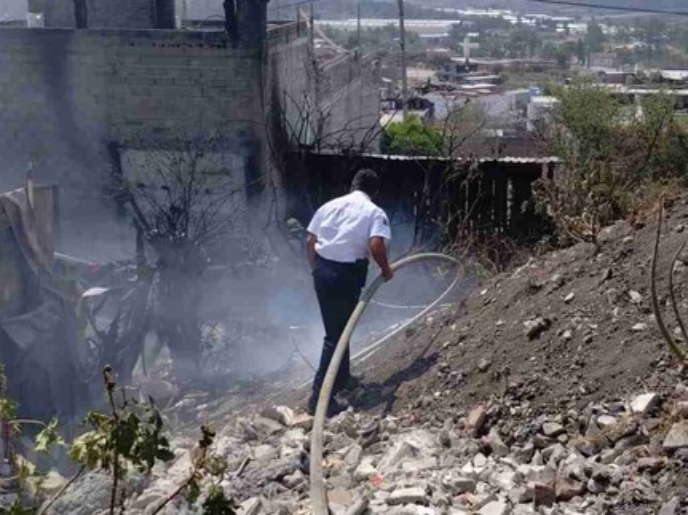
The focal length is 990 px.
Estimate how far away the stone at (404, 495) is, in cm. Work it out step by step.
Opposite edges: (384, 499), (429, 496)
True span ≈ 20.0 cm
Span in pixels = sqrt((429 - 384)^2 + (499 - 496)^2) = 45 px
Depth = focal length * true span / span in pixels = 990 * 20.0 / 45 = 440.0 cm
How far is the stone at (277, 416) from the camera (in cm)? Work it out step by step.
Opposite edges: (260, 411), (291, 425)
True span ≈ 20.3 cm
Span in pixels = sqrt((291 - 260)^2 + (425 - 411)^2) = 34 px
Depth = focal length * true span / span in pixels = 990 * 20.3 / 34 = 591.1 cm
